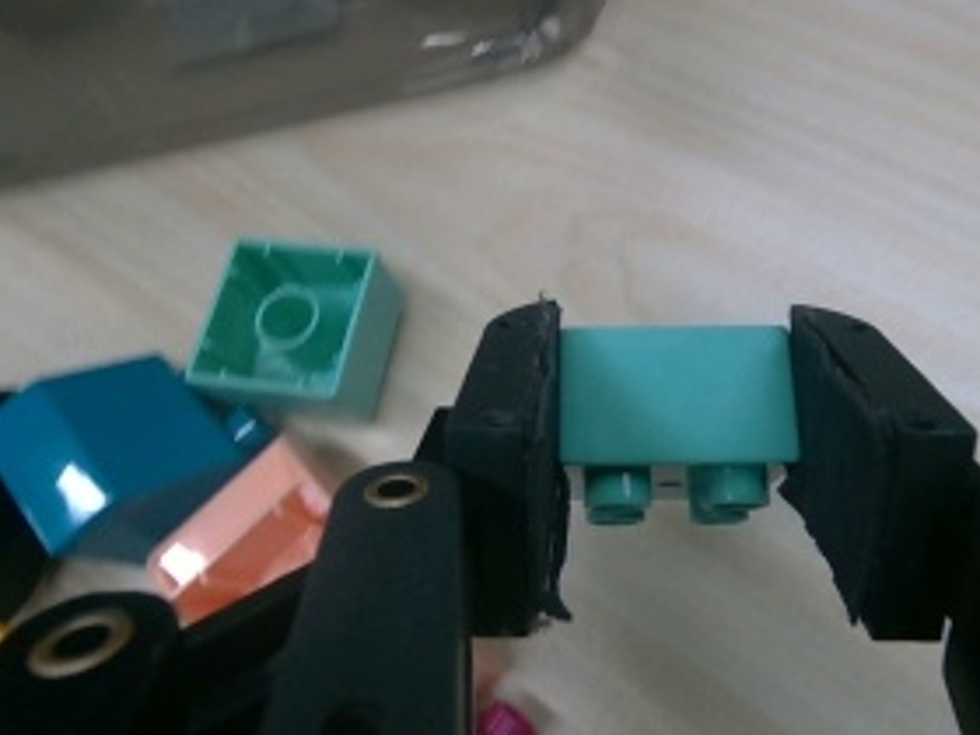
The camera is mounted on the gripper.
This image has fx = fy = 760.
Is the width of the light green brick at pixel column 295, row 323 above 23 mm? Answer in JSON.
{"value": true}

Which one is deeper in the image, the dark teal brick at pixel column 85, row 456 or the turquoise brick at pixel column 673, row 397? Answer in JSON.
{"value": "dark teal brick"}

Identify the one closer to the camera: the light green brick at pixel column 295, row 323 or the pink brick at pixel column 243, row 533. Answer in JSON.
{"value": "pink brick"}

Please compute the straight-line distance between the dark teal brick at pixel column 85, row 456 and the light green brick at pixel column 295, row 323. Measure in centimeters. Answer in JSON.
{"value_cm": 4.3}

